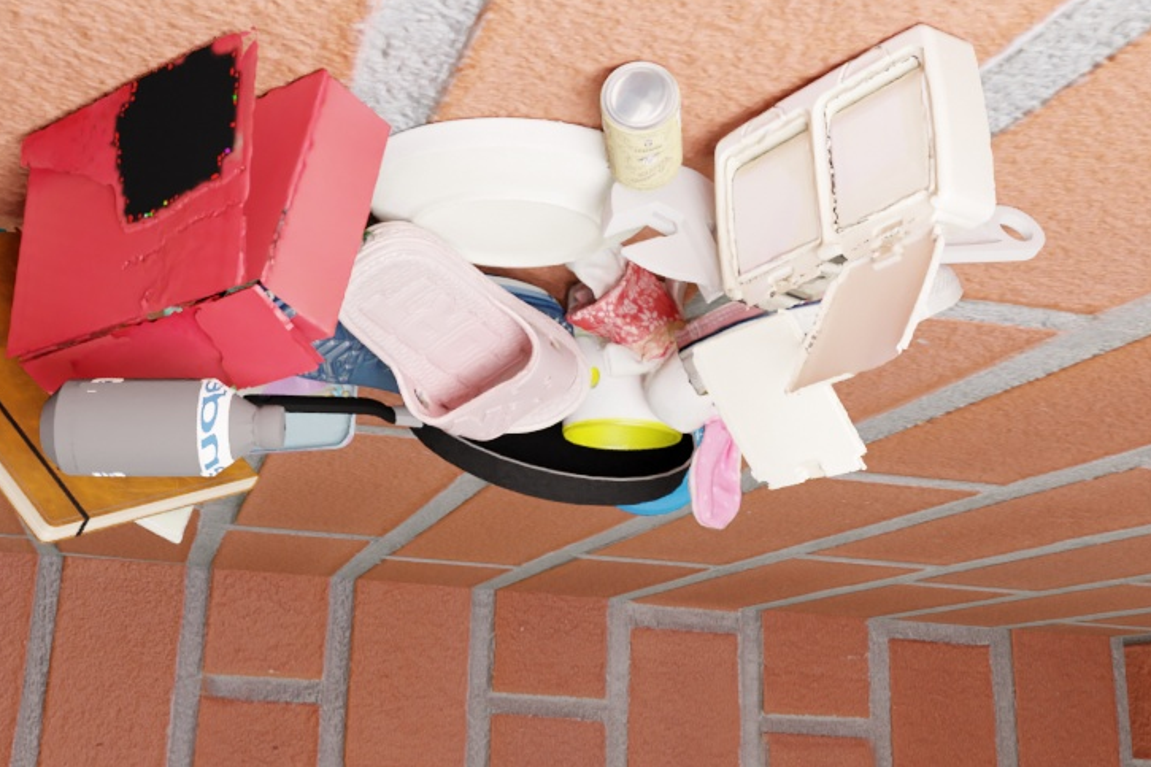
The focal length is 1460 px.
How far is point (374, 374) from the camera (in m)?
0.908
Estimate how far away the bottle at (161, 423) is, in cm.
67.8
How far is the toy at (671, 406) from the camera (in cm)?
94.8
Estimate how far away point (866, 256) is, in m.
0.626
